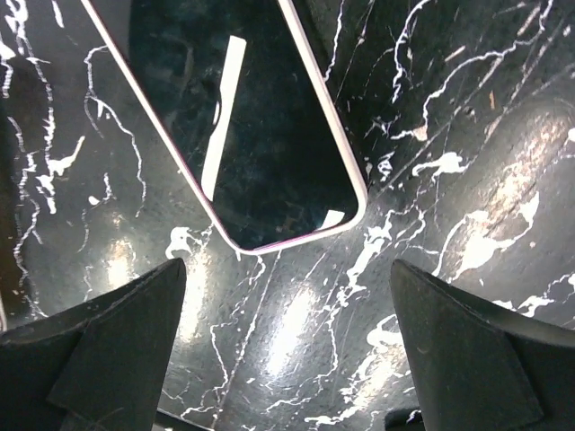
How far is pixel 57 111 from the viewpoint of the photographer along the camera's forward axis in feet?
0.592

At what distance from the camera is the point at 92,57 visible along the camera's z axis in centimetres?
16.2

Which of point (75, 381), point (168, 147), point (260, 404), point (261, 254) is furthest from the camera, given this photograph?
point (260, 404)

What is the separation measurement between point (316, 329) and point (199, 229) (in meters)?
0.093

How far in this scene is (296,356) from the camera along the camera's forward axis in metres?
0.232

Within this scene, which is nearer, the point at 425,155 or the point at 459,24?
the point at 459,24

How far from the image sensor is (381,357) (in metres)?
0.216

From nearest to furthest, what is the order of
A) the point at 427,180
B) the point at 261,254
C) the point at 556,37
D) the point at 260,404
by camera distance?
the point at 556,37, the point at 427,180, the point at 261,254, the point at 260,404

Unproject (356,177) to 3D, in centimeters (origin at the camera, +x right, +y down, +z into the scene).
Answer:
(2.8, -1.8, 14.9)

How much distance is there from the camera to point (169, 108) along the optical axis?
152 millimetres

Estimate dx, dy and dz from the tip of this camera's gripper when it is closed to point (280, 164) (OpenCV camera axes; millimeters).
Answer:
(-3, -43, 4)

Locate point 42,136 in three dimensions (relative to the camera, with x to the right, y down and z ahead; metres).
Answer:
(-0.136, -0.045, 0.190)

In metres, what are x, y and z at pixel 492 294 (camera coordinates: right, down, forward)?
(0.102, 0.038, 0.177)

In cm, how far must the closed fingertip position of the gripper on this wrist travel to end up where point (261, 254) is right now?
5.0

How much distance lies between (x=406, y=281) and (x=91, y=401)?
0.328 feet

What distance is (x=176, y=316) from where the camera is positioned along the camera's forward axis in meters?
0.136

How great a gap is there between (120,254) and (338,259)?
13.7cm

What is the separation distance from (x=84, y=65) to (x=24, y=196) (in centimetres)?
10.2

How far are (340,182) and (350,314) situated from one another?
90 mm

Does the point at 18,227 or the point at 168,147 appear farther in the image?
the point at 18,227

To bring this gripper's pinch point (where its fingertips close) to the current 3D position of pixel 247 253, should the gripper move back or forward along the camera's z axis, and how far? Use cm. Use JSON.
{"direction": "forward", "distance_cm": 3.3}

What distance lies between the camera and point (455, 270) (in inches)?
6.89

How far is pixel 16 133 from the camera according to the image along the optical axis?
193 millimetres

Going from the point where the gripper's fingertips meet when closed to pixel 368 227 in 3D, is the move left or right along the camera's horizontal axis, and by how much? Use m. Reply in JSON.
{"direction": "right", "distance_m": 0.040}

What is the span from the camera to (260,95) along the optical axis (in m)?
0.141

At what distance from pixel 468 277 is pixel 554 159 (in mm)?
66

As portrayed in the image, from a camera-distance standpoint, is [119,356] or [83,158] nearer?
[119,356]
